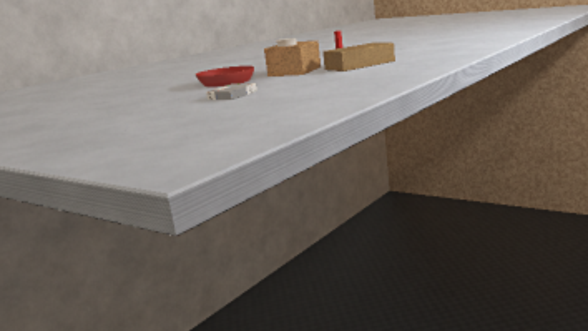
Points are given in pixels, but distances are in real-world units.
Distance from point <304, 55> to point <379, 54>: 112 millimetres
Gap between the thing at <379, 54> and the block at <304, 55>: 19 millimetres
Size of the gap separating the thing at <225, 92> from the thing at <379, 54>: 149 millimetres
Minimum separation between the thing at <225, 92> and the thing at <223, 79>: 55 millimetres
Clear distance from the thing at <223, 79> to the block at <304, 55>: 18 millimetres
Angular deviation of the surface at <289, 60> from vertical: 0 degrees
